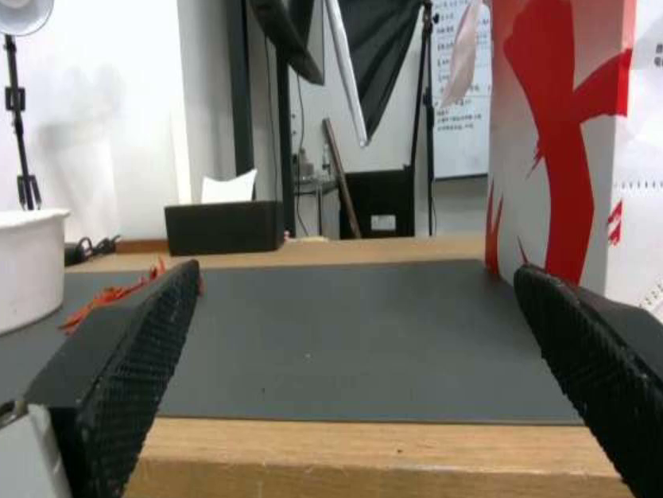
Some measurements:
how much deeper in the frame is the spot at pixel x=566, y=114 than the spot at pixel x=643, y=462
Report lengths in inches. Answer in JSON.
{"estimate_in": 8}

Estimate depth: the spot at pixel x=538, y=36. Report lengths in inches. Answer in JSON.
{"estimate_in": 13}

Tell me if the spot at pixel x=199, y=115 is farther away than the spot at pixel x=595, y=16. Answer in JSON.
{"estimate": true}

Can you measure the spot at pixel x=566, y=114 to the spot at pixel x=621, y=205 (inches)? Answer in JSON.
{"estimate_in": 3}

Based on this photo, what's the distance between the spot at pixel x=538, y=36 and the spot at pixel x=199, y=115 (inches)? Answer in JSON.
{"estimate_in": 31}

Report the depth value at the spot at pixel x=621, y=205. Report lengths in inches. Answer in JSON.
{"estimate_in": 10}

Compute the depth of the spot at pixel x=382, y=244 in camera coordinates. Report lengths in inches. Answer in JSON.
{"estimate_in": 30}

